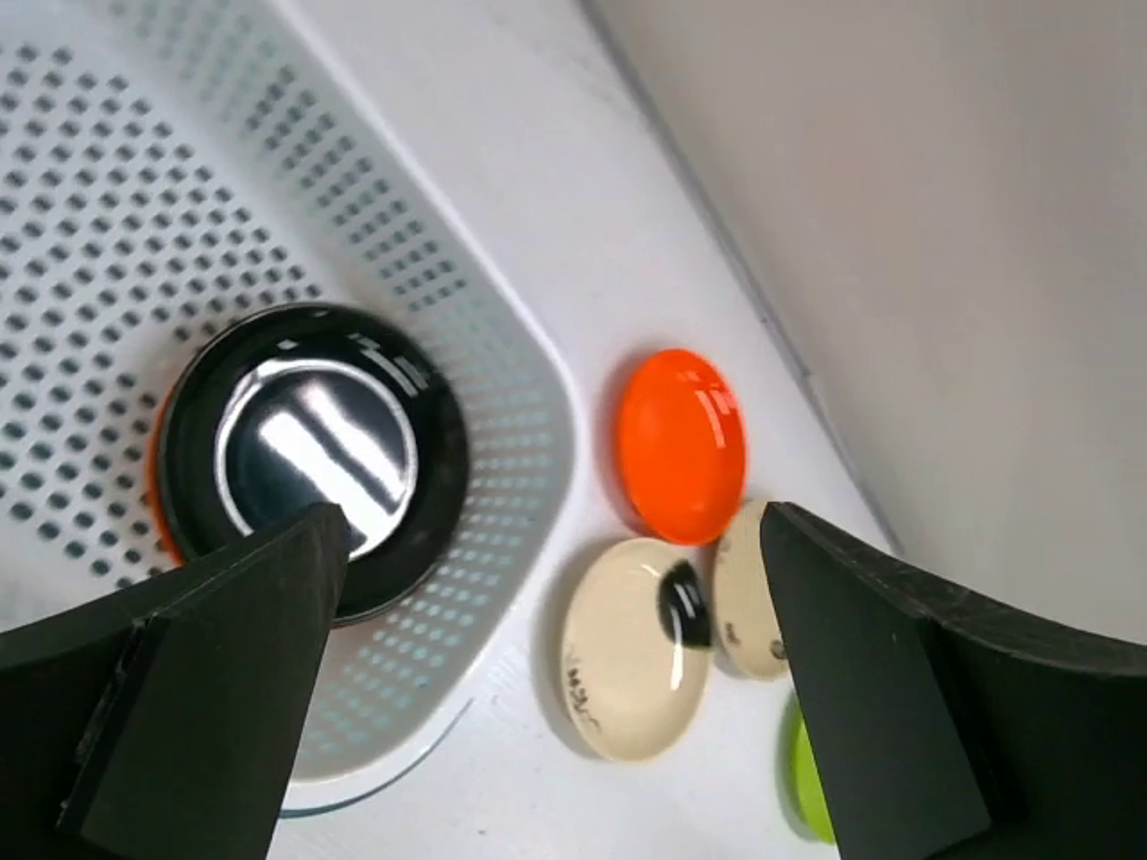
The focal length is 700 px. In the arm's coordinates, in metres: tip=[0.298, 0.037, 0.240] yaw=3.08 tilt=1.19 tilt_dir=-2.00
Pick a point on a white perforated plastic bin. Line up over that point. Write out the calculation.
White perforated plastic bin: at (511, 339)
Where the gripper would land: (229, 536)
Offset right in the picture ≈ 0.114 m
Offset up in the picture ≈ 0.101 m
Picture right, in the arm's axes = (cos(yaw), sin(yaw)) = (cos(3.08), sin(3.08)) = (-0.998, 0.062)
Picture up, in the arm's axes = (-sin(yaw), cos(yaw)) = (-0.062, -0.998)
Move = offset right · picture right + offset up · picture up = 0.114 · (-0.998, 0.062) + 0.101 · (-0.062, -0.998) = (-0.120, -0.094) m
Target = tip + move = (0.298, 0.037) + (-0.120, -0.094) = (0.178, -0.057) m
Length of the move = √((-0.120)² + (-0.094)²) = 0.152 m
Lined up to begin with (within 0.02 m)? 0.152 ≥ 0.02, so no
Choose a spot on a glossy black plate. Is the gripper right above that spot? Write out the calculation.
Glossy black plate: at (316, 459)
Where the gripper would land: (229, 536)
Offset right in the picture ≈ 0.035 m
Offset up in the picture ≈ 0.037 m
Picture right, in the arm's axes = (cos(yaw), sin(yaw)) = (cos(3.08), sin(3.08)) = (-0.998, 0.062)
Picture up, in the arm's axes = (-sin(yaw), cos(yaw)) = (-0.062, -0.998)
Move = offset right · picture right + offset up · picture up = 0.035 · (-0.998, 0.062) + 0.037 · (-0.062, -0.998) = (-0.037, -0.035) m
Target = tip + move = (0.298, 0.037) + (-0.037, -0.035) = (0.261, 0.002) m
Length of the move = √((-0.037)² + (-0.035)²) = 0.051 m
Lined up (within 0.02 m)? 0.051 ≥ 0.02, so no
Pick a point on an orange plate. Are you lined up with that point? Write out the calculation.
Orange plate: at (683, 443)
Where the gripper would land: (229, 536)
Offset right in the picture ≈ 0.324 m
Offset up in the picture ≈ 0.074 m
Picture right, in the arm's axes = (cos(yaw), sin(yaw)) = (cos(3.08), sin(3.08)) = (-0.998, 0.062)
Picture up, in the arm's axes = (-sin(yaw), cos(yaw)) = (-0.062, -0.998)
Move = offset right · picture right + offset up · picture up = 0.324 · (-0.998, 0.062) + 0.074 · (-0.062, -0.998) = (-0.328, -0.054) m
Target = tip + move = (0.298, 0.037) + (-0.328, -0.054) = (-0.030, -0.017) m
Length of the move = √((-0.328)² + (-0.054)²) = 0.332 m
Lined up (within 0.02 m)? 0.332 ≥ 0.02, so no
